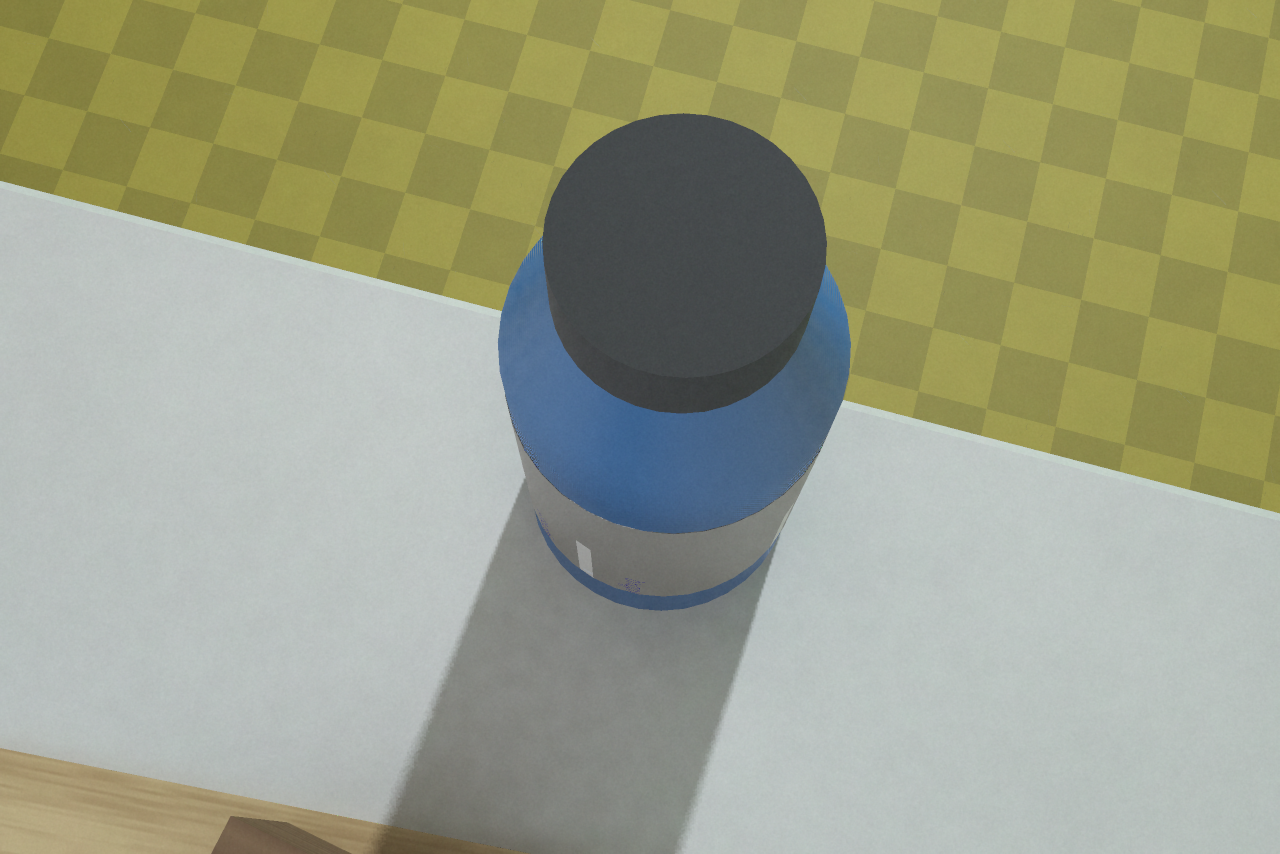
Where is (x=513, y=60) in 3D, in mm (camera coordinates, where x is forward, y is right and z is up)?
(1086, -90, 262)

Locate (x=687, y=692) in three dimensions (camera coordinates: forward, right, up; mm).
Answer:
(252, 8, -44)

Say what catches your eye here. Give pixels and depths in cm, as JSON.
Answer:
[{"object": "bottle", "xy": [673, 358], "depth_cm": 15.6}]

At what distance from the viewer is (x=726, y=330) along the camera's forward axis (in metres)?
0.16

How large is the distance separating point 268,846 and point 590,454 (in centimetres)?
7.5

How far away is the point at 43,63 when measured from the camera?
1.08 m

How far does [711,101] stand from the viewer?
3.540 ft

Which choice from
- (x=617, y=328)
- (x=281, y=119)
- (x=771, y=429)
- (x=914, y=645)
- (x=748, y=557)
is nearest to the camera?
(x=617, y=328)

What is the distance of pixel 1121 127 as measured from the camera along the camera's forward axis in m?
1.08

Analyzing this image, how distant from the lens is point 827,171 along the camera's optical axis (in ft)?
3.49

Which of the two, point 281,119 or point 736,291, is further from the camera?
point 281,119

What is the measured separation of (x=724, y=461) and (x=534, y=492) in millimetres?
50

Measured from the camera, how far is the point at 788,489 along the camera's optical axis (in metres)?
0.20

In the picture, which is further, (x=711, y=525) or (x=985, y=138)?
(x=985, y=138)

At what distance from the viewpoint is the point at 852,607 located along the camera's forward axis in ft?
0.84

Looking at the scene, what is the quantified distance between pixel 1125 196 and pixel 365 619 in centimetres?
91.6

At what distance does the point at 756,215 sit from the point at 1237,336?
960 millimetres

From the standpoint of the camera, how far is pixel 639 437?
174mm
